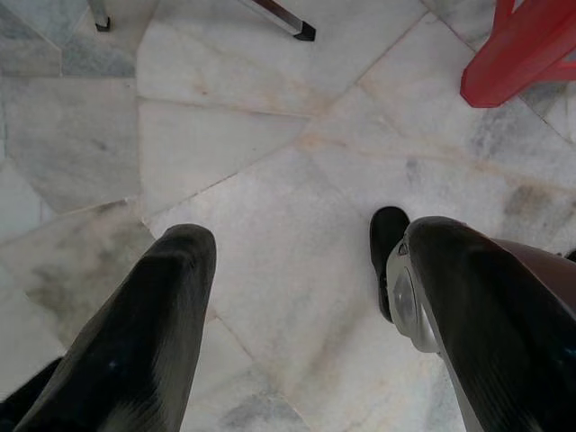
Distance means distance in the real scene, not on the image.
straight-line distance pixel (x=295, y=58) to pixel (x=418, y=252): 627 mm
straight-line distance pixel (x=334, y=139) to pixel (x=65, y=121): 546 mm
pixel (x=108, y=13) distance from pixel (x=492, y=206): 802 mm
camera range to pixel (x=40, y=250): 753 mm
pixel (x=492, y=206)/pixel (x=108, y=13) farther from lens: pixel (x=108, y=13)
